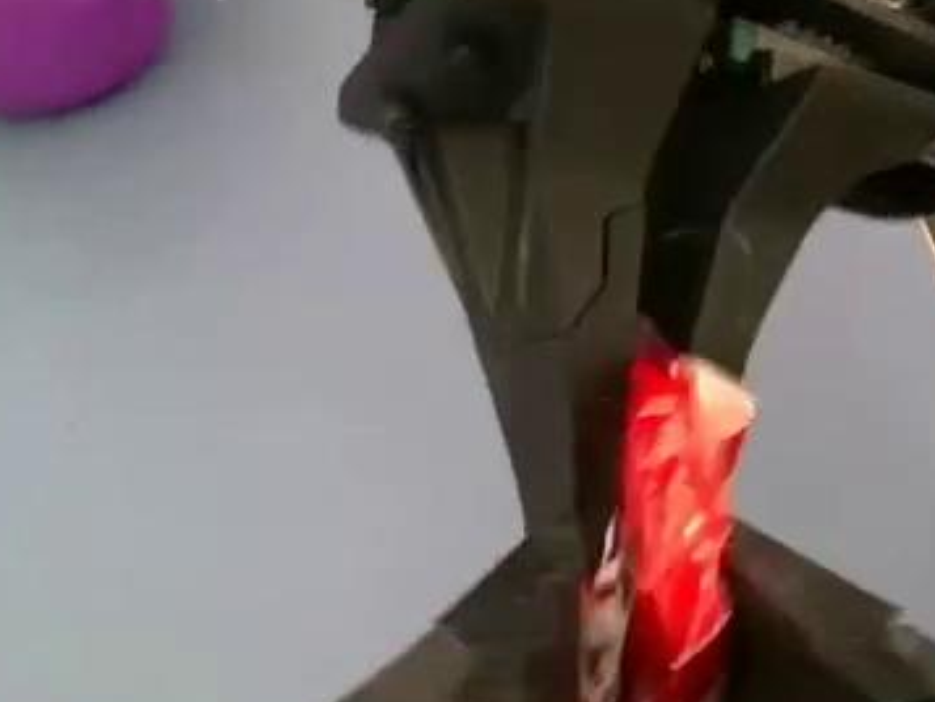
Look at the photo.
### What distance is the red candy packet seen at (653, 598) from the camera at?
About 3.5in.

